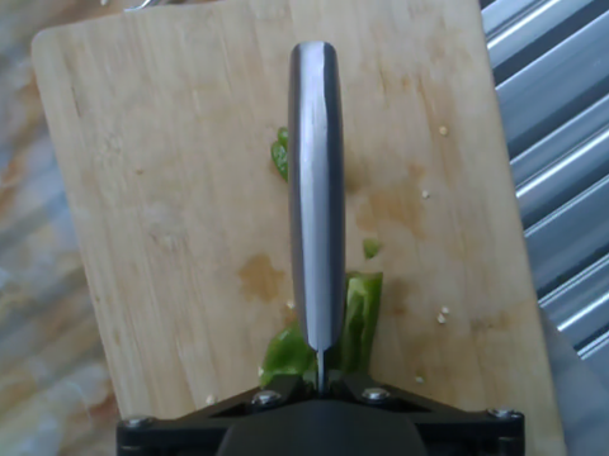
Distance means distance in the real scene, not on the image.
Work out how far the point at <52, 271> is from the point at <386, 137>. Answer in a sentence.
I'd say 20.2cm.
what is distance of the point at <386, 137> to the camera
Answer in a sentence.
It's about 30.4cm away.
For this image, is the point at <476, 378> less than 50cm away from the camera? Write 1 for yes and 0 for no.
1
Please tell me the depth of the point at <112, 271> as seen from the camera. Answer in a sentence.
The camera is 31.5cm from the point at <112, 271>.
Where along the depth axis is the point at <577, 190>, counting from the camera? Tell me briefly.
32.3cm from the camera.
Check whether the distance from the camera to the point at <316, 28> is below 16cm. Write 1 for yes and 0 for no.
0
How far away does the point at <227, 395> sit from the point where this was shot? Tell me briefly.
32.0cm.
